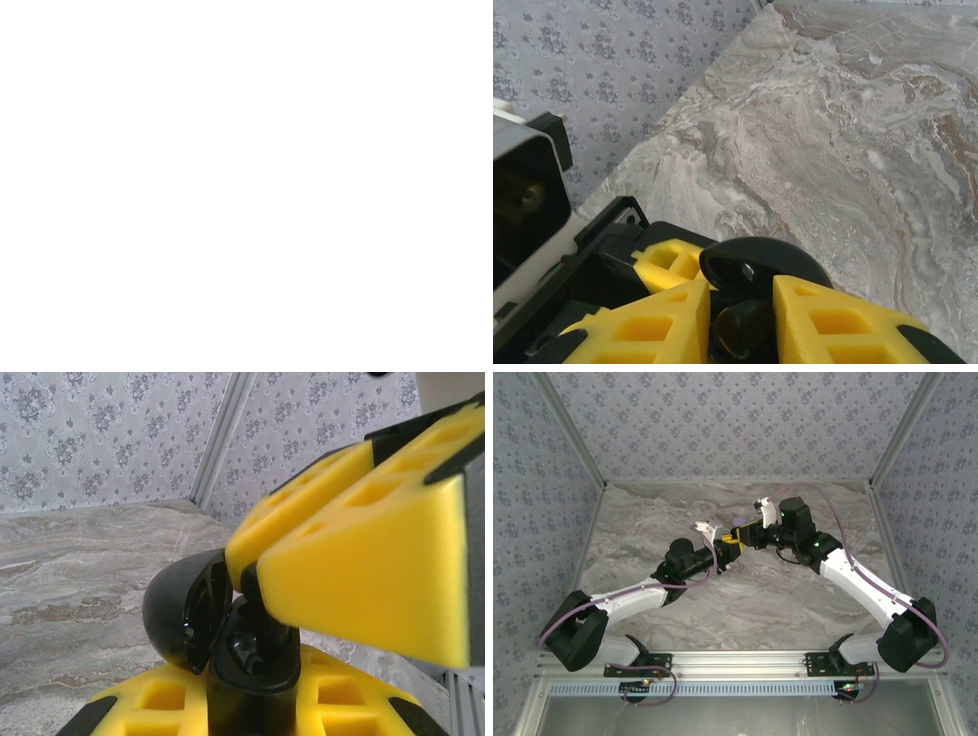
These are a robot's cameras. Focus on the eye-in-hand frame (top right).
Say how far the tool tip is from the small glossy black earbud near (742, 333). I estimate 0.013 meters.
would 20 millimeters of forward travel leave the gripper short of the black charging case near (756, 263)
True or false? false
